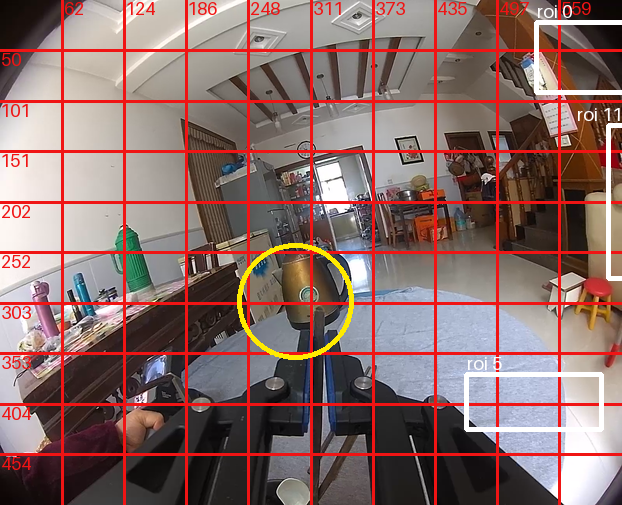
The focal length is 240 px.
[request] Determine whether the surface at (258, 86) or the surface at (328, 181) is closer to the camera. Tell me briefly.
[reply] The nearer one is the surface at (258, 86).
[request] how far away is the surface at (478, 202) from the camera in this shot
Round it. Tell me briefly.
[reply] Depth: 3.6 metres.
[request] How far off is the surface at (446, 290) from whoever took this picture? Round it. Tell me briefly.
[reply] It's roughly 1.9 metres from the lens.
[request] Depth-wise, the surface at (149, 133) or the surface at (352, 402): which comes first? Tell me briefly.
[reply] That's the surface at (352, 402).
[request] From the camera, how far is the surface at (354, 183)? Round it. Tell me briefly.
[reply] It's roughly 4.5 metres from the lens.
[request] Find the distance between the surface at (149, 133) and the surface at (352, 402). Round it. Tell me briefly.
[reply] The distance is about 2.7 metres.
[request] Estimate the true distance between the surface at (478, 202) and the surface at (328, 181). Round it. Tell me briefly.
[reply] It comes to 3.0 metres.
